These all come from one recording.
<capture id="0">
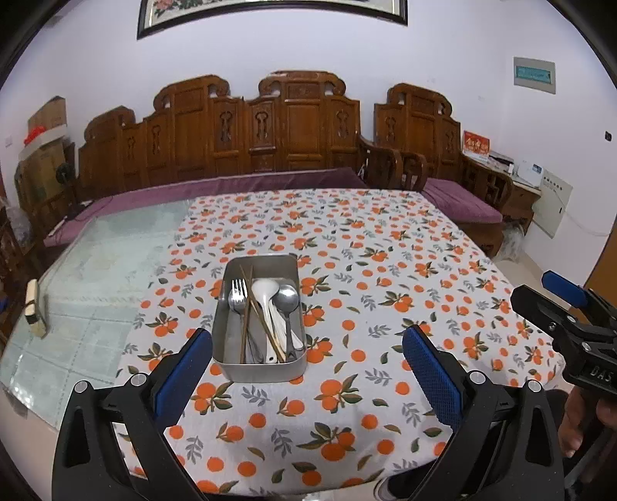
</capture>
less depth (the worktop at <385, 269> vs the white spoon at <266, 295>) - the white spoon
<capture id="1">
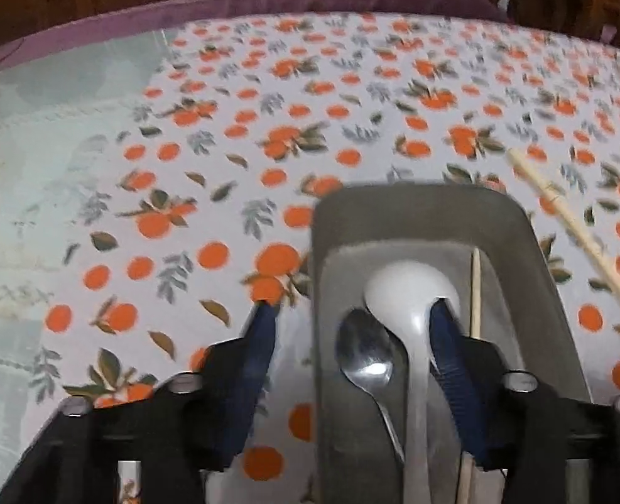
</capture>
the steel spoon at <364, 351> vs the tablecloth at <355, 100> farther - the tablecloth
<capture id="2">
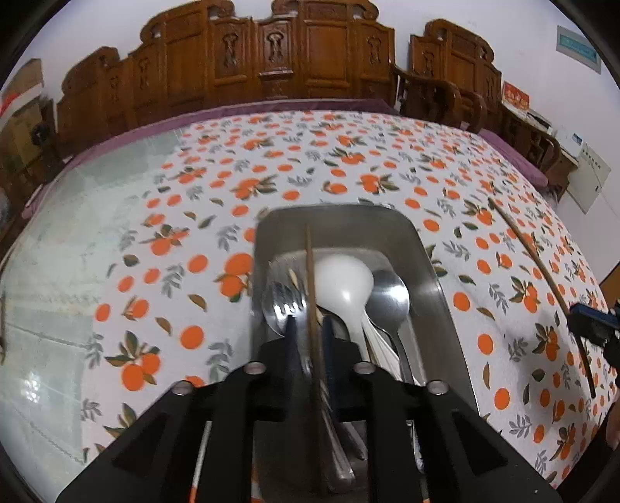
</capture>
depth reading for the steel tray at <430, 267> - 15.1 centimetres
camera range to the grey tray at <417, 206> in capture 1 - 22.3 centimetres
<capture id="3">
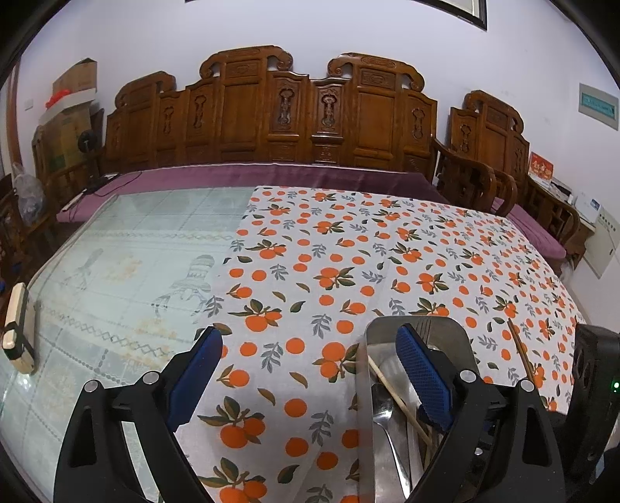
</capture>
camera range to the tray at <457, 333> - 22.5 centimetres
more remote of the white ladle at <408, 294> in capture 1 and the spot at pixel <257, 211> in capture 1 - the spot at pixel <257, 211> in capture 1
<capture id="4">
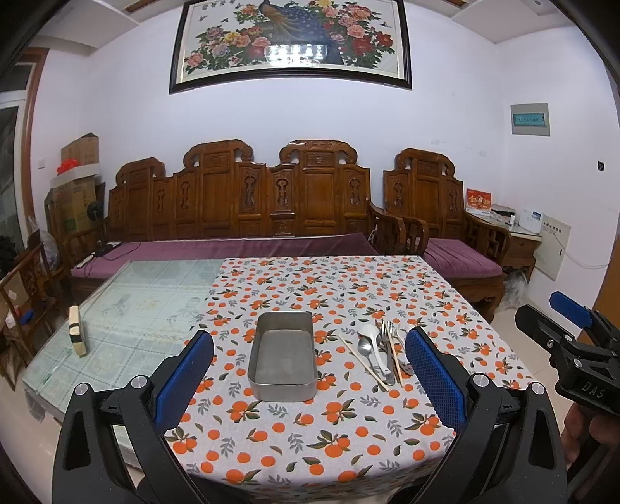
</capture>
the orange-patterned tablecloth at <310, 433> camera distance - 31.6 centimetres
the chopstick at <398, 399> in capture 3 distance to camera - 19.6 centimetres
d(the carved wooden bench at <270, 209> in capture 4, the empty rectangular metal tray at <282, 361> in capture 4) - 122.9 centimetres
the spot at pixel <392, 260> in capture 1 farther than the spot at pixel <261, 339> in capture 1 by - 13.2 centimetres
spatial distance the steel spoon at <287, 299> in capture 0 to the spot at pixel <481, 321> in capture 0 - 36.8 centimetres
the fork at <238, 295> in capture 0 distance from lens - 38.1 centimetres
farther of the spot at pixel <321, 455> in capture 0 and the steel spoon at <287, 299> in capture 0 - the steel spoon at <287, 299> in capture 0
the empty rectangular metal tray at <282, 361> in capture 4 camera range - 46.9 centimetres
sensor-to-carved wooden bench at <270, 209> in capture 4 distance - 154.3 centimetres
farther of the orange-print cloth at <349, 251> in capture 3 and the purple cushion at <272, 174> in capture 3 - the purple cushion
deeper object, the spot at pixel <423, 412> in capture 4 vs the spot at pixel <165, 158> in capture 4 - the spot at pixel <165, 158> in capture 4
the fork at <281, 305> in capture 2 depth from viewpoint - 17.0 centimetres
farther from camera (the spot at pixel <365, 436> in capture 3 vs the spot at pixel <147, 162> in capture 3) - the spot at pixel <147, 162> in capture 3
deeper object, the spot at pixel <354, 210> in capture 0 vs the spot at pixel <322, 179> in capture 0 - the spot at pixel <322, 179> in capture 0
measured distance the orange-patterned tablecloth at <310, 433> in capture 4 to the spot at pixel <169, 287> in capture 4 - 66.8 centimetres
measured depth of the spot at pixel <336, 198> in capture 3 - 56.9 centimetres
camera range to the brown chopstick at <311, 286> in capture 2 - 17.4 centimetres
